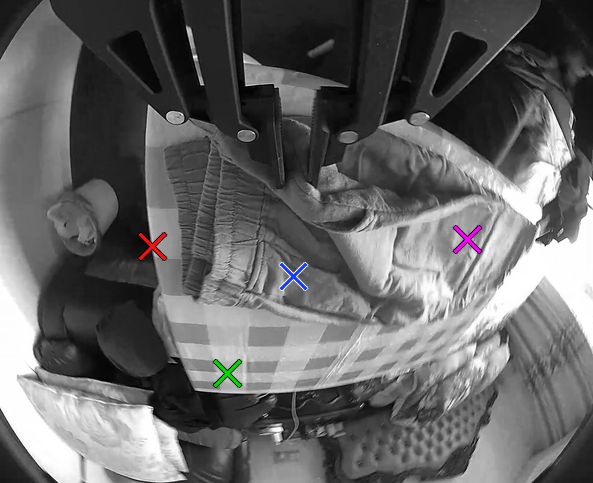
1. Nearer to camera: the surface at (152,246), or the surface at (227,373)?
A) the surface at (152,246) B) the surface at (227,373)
A
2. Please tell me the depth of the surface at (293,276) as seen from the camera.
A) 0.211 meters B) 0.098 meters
A
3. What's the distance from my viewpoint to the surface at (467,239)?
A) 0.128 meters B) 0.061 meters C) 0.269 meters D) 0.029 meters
C
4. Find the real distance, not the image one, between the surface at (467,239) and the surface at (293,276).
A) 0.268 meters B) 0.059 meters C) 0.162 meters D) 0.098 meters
A
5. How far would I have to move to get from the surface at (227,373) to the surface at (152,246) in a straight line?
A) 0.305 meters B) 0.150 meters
A
